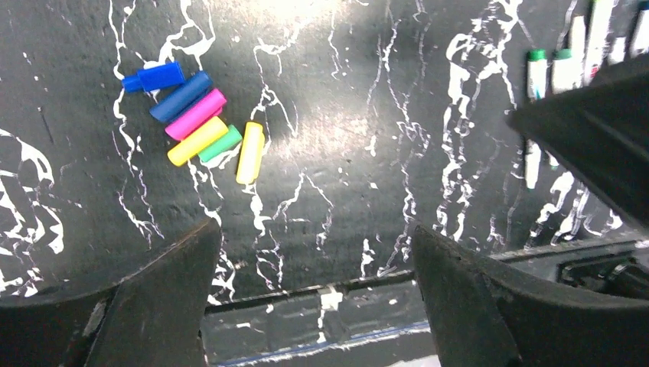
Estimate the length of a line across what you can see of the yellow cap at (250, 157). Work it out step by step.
Real size ≈ 4.3 cm
Opposite edges: (245, 184), (257, 123)
Size in the image = sqrt((257 - 245)^2 + (184 - 123)^2) = 62 px
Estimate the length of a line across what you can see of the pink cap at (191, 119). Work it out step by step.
Real size ≈ 4.1 cm
Opposite edges: (171, 136), (223, 95)
Size in the image = sqrt((223 - 171)^2 + (136 - 95)^2) = 66 px
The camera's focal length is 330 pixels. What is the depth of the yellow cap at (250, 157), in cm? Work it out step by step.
Distance from the camera = focal length * real size / size in the image = 330 * 4.3 / 62 = 22.9 cm
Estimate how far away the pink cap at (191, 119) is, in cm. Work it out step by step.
Distance from the camera = focal length * real size / size in the image = 330 * 4.1 / 66 = 20.5 cm
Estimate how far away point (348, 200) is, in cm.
27.7
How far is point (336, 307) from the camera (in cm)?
32.5
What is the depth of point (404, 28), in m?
0.233
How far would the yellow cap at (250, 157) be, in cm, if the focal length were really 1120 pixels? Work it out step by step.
Distance from the camera = focal length * real size / size in the image = 1120 * 4.3 / 62 = 77.7 cm
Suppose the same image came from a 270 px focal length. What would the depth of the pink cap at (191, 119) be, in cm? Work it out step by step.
Distance from the camera = focal length * real size / size in the image = 270 * 4.1 / 66 = 16.8 cm
